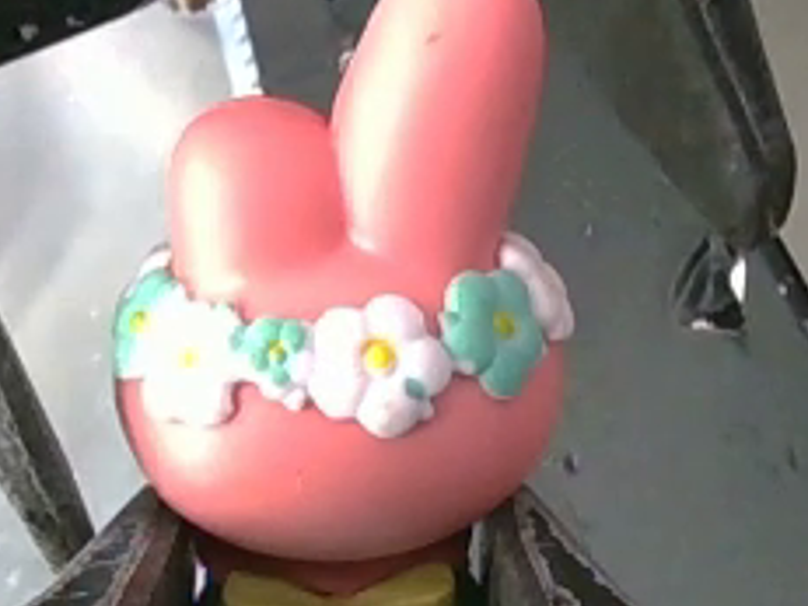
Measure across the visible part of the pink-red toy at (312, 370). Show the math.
Real span ≈ 4.0 cm
Endpoints: (117, 390), (559, 346)
Span in pixels = sqrt((559 - 117)^2 + (390 - 346)^2) = 444 px
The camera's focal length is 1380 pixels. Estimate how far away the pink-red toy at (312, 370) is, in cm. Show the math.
Depth = focal length * real span / span in pixels = 1380 * 4.0 / 444 = 12.4 cm
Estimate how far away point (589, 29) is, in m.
0.16
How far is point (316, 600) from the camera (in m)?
0.13
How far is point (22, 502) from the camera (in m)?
0.13
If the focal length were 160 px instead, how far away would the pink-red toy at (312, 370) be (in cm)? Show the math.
Depth = focal length * real span / span in pixels = 160 * 4.0 / 444 = 1.4 cm
